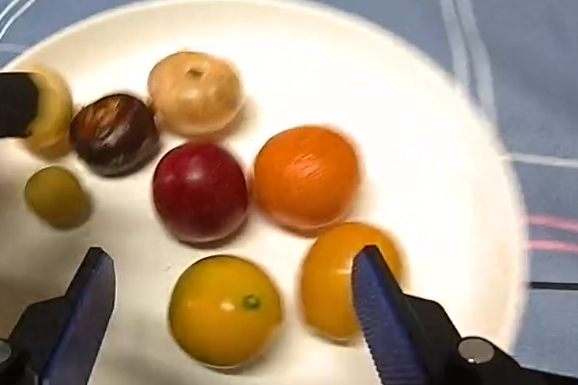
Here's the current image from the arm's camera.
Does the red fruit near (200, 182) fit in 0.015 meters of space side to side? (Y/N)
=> N
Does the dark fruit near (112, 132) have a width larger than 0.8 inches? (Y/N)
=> Y
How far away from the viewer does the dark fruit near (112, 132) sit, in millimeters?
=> 210 millimeters
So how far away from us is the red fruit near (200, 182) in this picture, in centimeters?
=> 17.8 centimeters
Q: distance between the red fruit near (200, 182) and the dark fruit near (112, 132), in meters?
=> 0.056 meters
